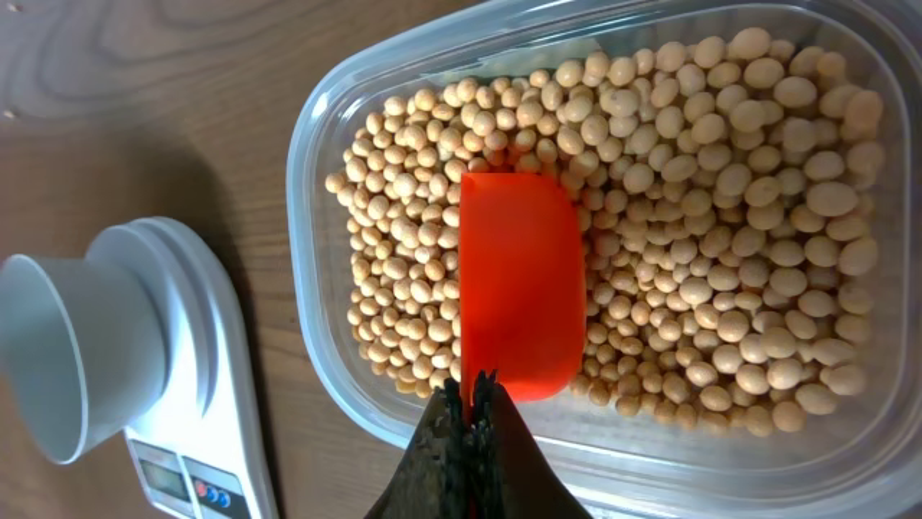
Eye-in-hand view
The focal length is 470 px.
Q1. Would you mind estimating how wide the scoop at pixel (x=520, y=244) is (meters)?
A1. about 0.030 meters

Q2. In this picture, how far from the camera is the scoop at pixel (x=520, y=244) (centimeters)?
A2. about 10.9 centimeters

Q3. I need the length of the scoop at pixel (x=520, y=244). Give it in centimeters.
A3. about 5.5 centimeters

